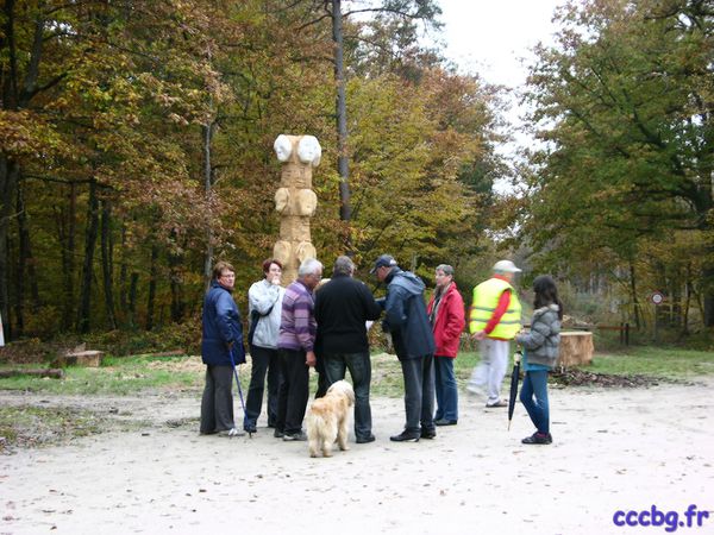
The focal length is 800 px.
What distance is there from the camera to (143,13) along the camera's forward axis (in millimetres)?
16922

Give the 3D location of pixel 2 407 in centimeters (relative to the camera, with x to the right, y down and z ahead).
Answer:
(-451, 178, 1013)

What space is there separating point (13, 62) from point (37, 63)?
0.95m

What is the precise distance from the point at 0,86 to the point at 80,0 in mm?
4824

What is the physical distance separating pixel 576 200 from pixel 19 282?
1885 cm

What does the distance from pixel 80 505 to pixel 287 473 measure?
1.66 m

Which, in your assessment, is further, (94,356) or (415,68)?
(415,68)

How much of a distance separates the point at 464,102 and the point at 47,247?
17.9 metres

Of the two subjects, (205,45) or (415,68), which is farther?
(415,68)

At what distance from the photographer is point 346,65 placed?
28.3m

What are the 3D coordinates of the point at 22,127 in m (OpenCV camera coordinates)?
(-5.64, -2.36, 13.41)

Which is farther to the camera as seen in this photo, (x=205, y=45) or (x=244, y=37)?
(x=244, y=37)

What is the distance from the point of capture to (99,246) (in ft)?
105

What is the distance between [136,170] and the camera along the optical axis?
1803 cm

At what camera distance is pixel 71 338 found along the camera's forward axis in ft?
78.1

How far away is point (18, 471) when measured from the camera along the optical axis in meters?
6.64

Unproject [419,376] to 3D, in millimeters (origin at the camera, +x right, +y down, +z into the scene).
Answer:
(617, 1075, 7855)

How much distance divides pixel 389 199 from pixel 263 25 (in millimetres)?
6190

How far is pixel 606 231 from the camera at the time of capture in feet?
81.1

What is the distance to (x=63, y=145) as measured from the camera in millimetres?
16312

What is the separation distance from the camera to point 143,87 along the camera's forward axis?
16.5 m

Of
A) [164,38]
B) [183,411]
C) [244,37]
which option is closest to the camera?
[183,411]

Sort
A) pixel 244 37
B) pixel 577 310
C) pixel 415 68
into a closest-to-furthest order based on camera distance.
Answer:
pixel 244 37 → pixel 415 68 → pixel 577 310
